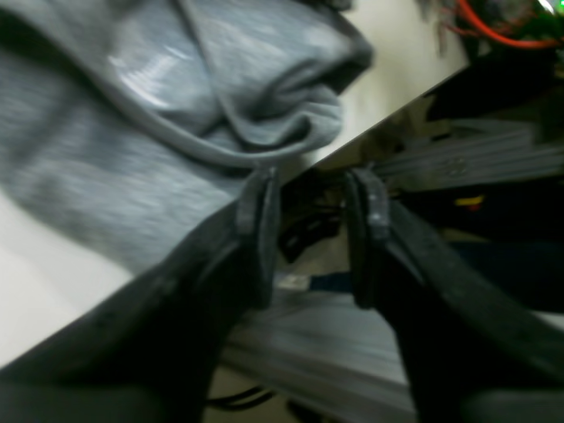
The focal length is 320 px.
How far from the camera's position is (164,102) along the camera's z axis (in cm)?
16.8

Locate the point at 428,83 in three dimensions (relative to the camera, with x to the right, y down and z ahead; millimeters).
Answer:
(201, -175, 419)

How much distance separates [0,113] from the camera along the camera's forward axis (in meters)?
0.137

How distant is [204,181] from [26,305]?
9.4cm

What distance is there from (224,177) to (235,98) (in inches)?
1.75

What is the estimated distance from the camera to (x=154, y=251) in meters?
0.166

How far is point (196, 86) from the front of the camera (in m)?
0.178

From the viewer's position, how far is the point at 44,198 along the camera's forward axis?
0.146 meters

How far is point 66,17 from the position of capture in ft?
0.462

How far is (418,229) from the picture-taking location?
0.247ft

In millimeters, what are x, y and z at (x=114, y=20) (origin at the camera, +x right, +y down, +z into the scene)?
(-78, -90, 159)

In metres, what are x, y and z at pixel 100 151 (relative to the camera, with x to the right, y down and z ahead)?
(-0.084, -0.028, 0.159)

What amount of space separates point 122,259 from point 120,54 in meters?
0.098

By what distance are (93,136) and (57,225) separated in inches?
1.70

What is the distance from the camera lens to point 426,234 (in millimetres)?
74

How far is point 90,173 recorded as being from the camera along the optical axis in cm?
15.5

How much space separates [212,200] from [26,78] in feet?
0.305
